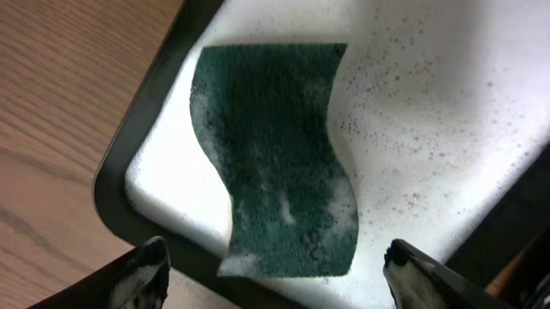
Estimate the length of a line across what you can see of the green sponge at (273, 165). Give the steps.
Actual size ≈ 12.7 cm
Edges: (265, 44), (282, 277)
Apparent size = √((282 − 265)² + (277 − 44)²) = 234 px
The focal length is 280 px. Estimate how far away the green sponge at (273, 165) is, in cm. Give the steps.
Depth = focal length × actual size / apparent size = 280 × 12.7 / 234 = 15.2 cm
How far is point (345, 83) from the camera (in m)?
0.156
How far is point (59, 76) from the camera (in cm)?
16.8
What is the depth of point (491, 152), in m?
0.158
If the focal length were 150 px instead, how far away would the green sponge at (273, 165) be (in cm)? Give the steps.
Depth = focal length × actual size / apparent size = 150 × 12.7 / 234 = 8.1 cm
